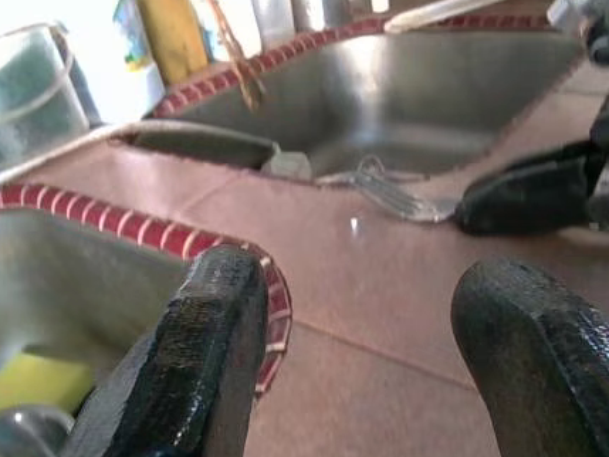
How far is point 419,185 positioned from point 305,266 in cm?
8.8

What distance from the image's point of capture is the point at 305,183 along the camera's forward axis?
0.343 meters

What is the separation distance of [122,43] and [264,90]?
186 mm

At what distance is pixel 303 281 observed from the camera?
25.6 cm

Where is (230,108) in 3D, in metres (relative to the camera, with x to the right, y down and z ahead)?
(-0.076, -0.124, 0.597)

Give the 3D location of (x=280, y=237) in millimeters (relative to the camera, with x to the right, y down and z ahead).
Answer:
(-12, 5, 293)

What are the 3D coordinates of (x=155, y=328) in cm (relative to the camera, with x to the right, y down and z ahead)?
(-1.9, 1.3, 7.5)

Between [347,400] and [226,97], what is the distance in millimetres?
453

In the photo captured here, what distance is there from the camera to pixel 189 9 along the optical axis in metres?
0.602

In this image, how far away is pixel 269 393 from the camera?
20.2cm

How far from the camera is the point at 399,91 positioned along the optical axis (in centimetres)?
71.6

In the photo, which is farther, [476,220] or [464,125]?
[464,125]

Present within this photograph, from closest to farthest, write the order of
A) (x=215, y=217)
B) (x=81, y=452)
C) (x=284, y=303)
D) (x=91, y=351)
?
1. (x=81, y=452)
2. (x=284, y=303)
3. (x=215, y=217)
4. (x=91, y=351)

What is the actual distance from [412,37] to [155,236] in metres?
0.467

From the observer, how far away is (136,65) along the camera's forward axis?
49.7cm

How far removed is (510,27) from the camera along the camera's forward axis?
618mm

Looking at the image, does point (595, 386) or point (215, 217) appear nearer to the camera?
point (595, 386)

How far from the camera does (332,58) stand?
0.702 meters

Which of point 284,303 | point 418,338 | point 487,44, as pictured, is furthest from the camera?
point 487,44

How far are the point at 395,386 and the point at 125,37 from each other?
0.401 metres

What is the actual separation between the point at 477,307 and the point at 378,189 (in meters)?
0.222

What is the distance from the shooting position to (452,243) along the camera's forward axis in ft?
0.850

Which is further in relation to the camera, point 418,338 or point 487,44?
point 487,44
